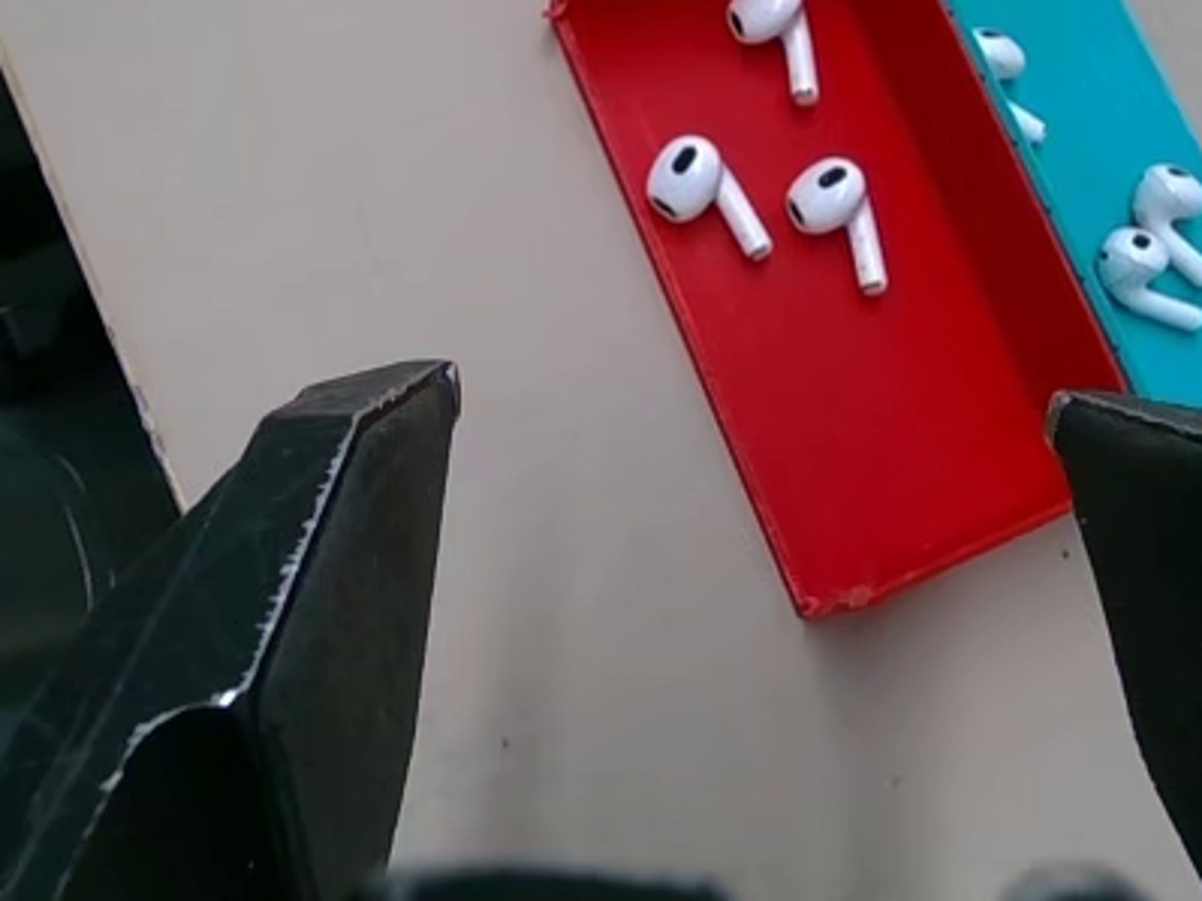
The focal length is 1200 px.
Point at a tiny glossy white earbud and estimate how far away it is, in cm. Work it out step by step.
Location: (829, 194)
Edges: (803, 172), (882, 251)
Span in pixels = √((882 − 803)² + (251 − 172)²) = 112 px
True span ≈ 2.5 cm
Distance = focal length × true span ÷ span in pixels = 1200 × 2.5 ÷ 112 = 26.8 cm
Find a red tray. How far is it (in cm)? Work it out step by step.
Location: (884, 420)
Edges: (663, 288), (1007, 145)
Span in pixels = √((1007 − 663)² + (288 − 145)²) = 373 px
True span ≈ 8.2 cm
Distance = focal length × true span ÷ span in pixels = 1200 × 8.2 ÷ 373 = 26.4 cm
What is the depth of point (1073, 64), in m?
0.301
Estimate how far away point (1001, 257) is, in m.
0.268
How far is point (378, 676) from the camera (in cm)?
7.6
